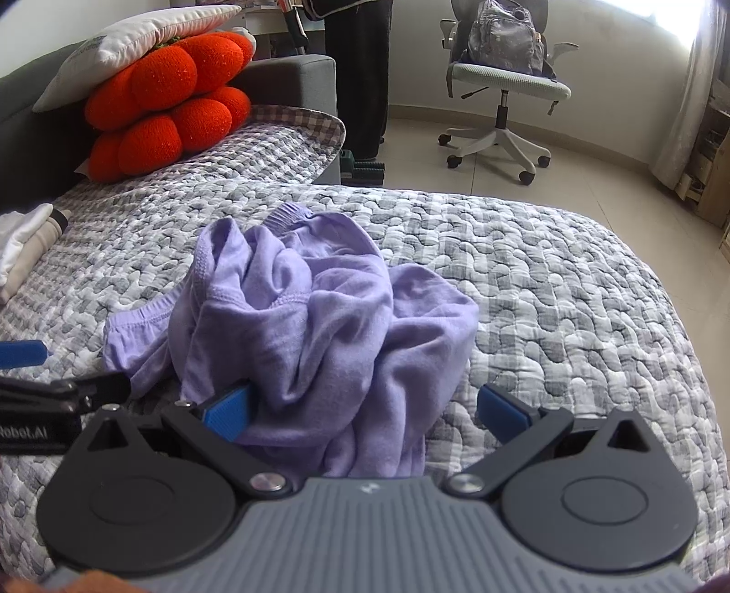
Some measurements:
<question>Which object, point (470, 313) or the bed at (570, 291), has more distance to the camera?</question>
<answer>It's the bed at (570, 291).</answer>
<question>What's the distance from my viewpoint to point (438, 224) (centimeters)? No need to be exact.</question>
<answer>Its depth is about 29 centimeters.</answer>
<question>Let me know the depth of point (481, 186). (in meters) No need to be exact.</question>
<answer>Around 1.22 meters.</answer>
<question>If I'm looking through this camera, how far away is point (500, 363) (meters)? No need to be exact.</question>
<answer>Approximately 0.18 meters.</answer>
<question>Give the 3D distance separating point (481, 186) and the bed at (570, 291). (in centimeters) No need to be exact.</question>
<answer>roughly 114 centimeters</answer>
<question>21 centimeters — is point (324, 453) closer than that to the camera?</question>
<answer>yes</answer>
